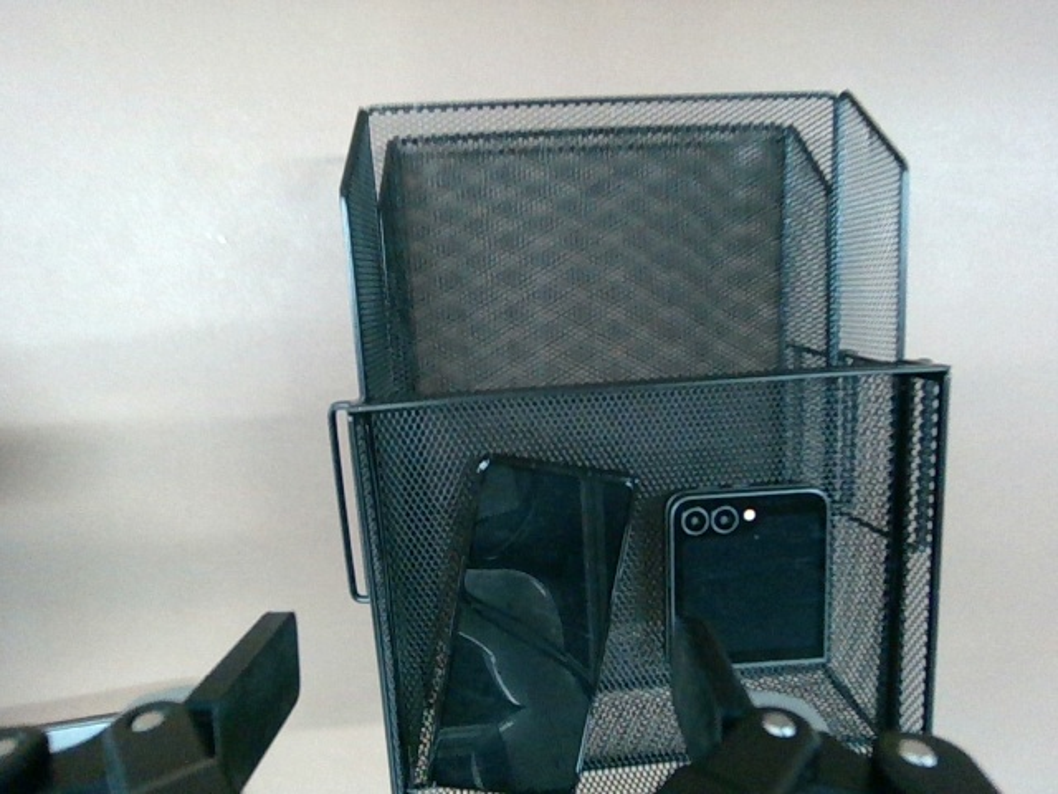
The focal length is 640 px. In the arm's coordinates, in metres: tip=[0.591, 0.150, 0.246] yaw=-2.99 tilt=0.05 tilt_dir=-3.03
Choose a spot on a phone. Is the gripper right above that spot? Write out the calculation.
Phone: pixel (549, 530)
Going straight down, the gripper lands at: (492, 506)
Gap right in the image ≈ 0.025 m
Gap up in the image ≈ -0.011 m
Image right, in the arm's axes = (cos(yaw), sin(yaw)) = (cos(-2.99), sin(-2.99)) = (-0.989, -0.151)
Image up, in the arm's axes = (-sin(yaw), cos(yaw)) = (0.151, -0.989)
Move = gap right · image right + gap up · image up = 0.025 · (-0.989, -0.151) + (-0.011) · (0.151, -0.989) = (-0.026, 0.007) m
New position = tip + move = (0.591, 0.150) + (-0.026, 0.007) = (0.565, 0.157) m
Distance to move = √((-0.026)² + 0.007²) = 0.027 m
Lined up (within 0.02 m)? 0.027 ≥ 0.02, so no
